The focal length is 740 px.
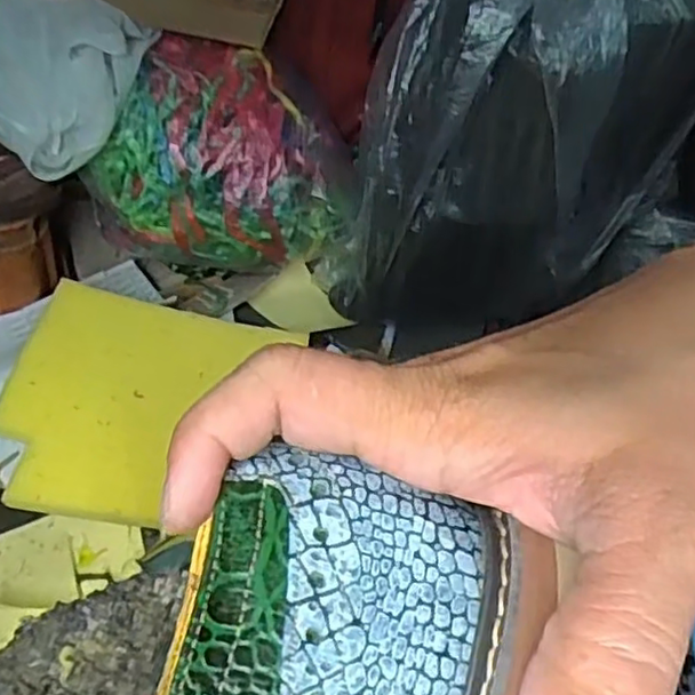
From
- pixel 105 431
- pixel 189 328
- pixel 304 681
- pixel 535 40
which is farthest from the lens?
pixel 189 328

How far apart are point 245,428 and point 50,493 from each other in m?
0.55

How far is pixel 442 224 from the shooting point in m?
0.74

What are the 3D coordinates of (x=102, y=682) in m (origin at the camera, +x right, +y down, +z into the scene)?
(-0.099, 0.136, 0.301)

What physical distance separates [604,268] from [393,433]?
2.663 ft

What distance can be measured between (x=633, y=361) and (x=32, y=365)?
0.65 metres

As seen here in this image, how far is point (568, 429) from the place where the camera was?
158 mm

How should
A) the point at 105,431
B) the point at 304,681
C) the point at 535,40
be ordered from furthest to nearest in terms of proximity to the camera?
the point at 105,431
the point at 535,40
the point at 304,681

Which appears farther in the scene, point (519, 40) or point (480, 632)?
point (519, 40)

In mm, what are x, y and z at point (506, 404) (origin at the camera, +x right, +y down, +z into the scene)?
(35, 12, 164)

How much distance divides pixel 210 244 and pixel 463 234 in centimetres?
26.4

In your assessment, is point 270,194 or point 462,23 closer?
point 462,23

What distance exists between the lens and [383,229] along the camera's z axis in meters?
0.74

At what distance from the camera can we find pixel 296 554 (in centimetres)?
16.1

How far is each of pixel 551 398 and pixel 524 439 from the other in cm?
1.1

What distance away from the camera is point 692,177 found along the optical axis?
87.9 cm

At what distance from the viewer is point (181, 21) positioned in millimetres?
719

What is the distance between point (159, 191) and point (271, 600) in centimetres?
64.0

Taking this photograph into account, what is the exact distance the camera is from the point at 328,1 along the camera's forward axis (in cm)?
77.0

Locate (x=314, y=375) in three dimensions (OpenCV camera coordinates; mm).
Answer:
(-7, 6, 166)

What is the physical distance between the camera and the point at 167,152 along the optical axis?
0.72 metres

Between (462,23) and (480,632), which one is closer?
(480,632)

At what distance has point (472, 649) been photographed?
0.529 feet
